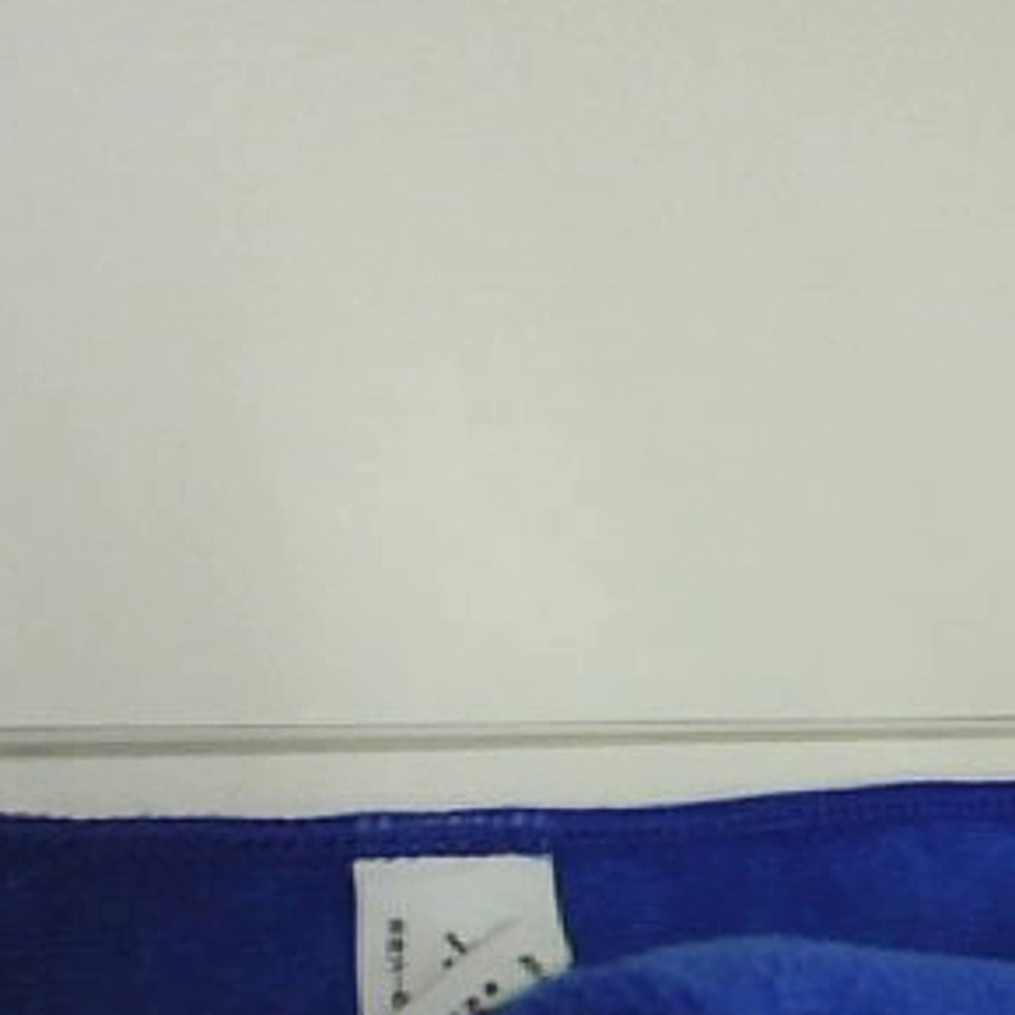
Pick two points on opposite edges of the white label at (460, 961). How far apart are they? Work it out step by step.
Real size: about 2.7 cm
Endpoints: (356, 964), (573, 958)
Apparent size = sqrt((573 - 356)^2 + (964 - 958)^2) = 217 px
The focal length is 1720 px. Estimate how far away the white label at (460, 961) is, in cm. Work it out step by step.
Distance from the camera = focal length * real size / apparent size = 1720 * 2.7 / 217 = 21.4 cm
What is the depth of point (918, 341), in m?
0.314
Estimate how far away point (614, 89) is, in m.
0.316
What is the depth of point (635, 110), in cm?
31.5
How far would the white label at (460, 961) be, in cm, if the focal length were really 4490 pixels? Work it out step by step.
Distance from the camera = focal length * real size / apparent size = 4490 * 2.7 / 217 = 55.9 cm
